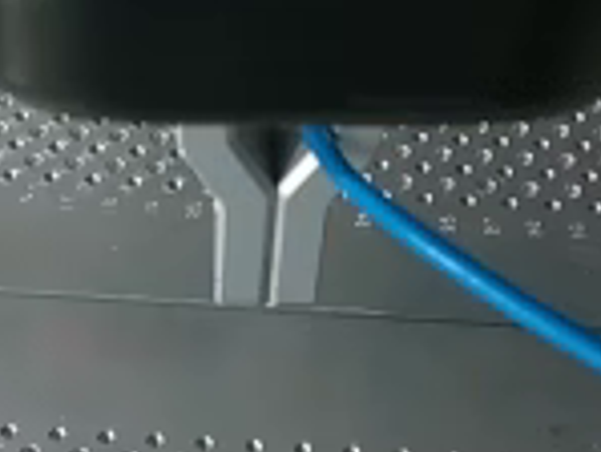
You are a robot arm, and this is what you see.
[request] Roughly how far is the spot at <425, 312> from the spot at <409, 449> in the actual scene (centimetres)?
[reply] 7.0 centimetres
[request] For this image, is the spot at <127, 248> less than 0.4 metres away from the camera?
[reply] no
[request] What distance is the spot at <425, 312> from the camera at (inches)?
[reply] About 21.6 inches.
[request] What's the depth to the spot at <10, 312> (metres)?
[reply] I'd say 0.527 metres.
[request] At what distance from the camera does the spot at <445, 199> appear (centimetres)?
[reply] The spot at <445, 199> sits about 59.3 centimetres away.
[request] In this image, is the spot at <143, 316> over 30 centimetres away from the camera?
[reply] yes
